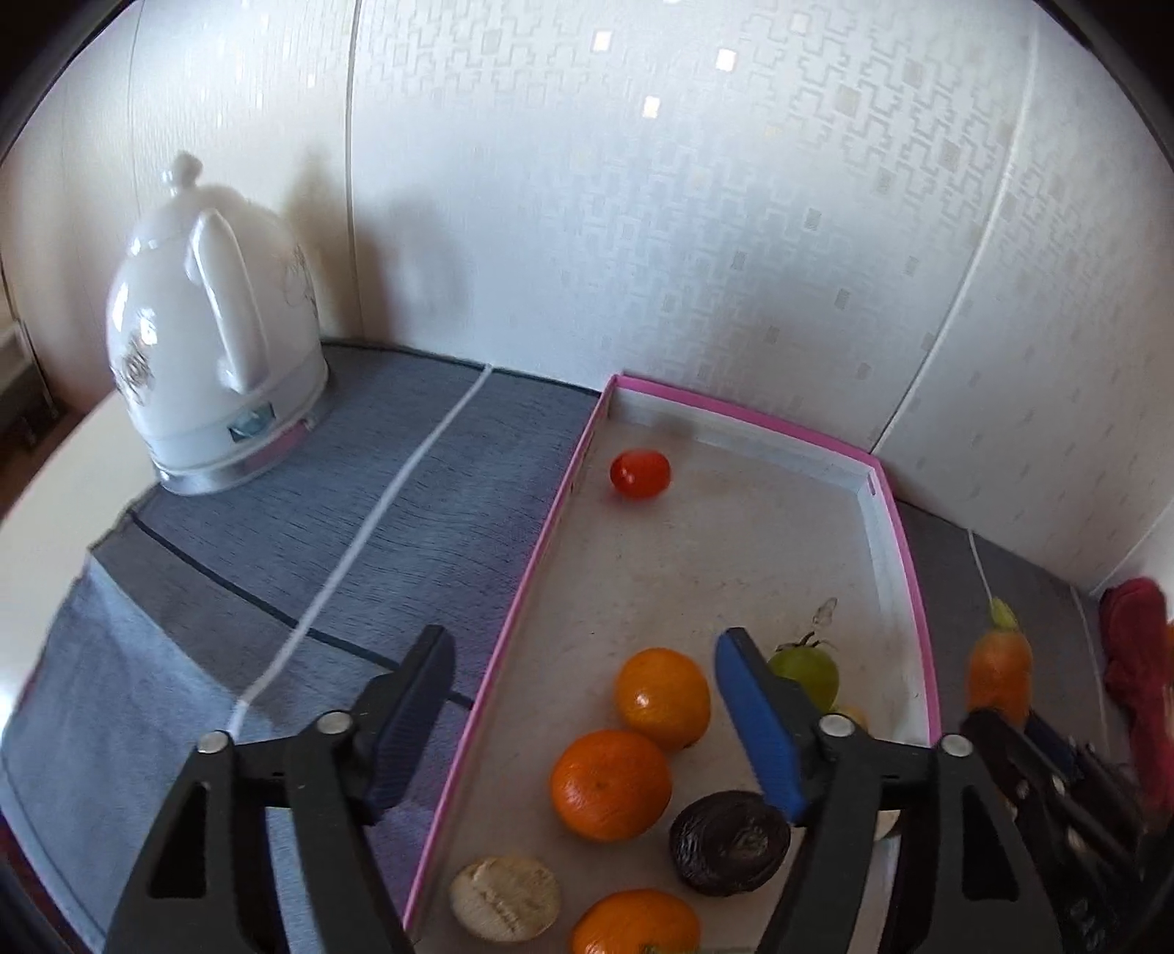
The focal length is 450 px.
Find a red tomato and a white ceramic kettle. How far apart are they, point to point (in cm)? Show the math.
Red tomato: at (640, 474), depth ≈ 22.0 cm
White ceramic kettle: at (213, 346), depth ≈ 15.7 cm
Gap across the image ≈ 22.2 cm
Depth gap = 22.0 - 15.7 = 6.3 cm
Total distance = √(gap across the image² + depth gap²) = √(22.2² + 6.3²) = 23.1 cm
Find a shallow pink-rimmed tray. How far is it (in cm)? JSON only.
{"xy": [544, 558], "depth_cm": 18.5}
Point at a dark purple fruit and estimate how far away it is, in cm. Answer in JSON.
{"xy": [727, 845], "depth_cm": 11.2}
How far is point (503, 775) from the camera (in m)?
0.14
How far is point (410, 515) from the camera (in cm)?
21.3
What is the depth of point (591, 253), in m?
0.23
